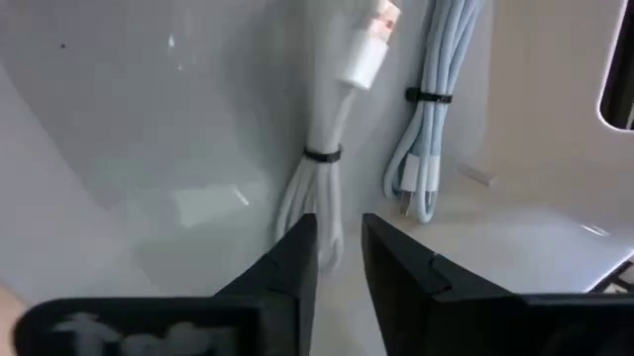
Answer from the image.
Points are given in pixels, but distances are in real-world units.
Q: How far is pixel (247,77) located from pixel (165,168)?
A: about 4.1 centimeters
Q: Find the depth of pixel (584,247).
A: about 13.1 centimeters
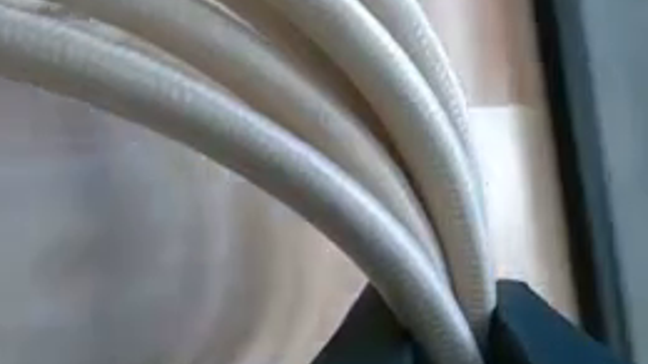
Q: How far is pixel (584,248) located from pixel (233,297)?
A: about 20.6 centimeters
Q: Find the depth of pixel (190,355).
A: about 27.8 centimeters
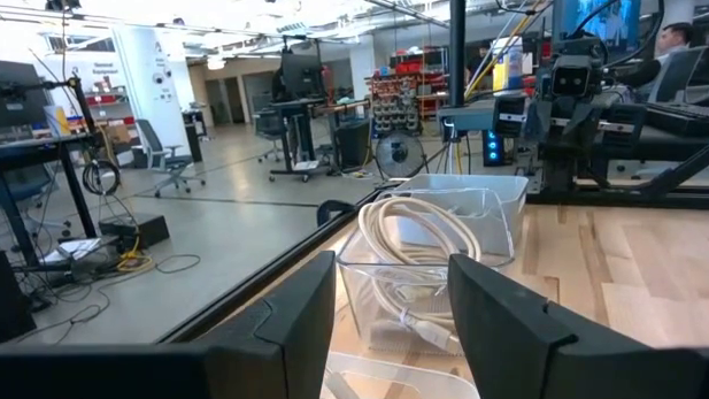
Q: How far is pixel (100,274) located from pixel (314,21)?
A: about 358.5 centimeters
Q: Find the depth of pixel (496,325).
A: about 7.5 centimeters
